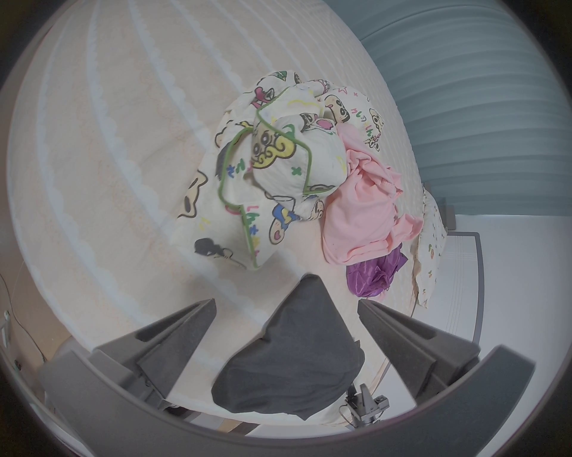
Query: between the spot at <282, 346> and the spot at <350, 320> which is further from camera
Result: The spot at <350, 320>
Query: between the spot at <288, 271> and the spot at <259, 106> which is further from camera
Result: The spot at <288, 271>
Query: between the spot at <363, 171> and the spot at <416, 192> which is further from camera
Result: The spot at <416, 192>
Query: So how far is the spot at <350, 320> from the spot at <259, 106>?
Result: About 38.7 cm
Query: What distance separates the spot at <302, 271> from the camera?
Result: About 20.4 cm
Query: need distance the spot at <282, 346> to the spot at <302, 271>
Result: About 9.8 cm
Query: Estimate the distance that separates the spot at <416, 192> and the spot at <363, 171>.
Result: About 78.3 cm
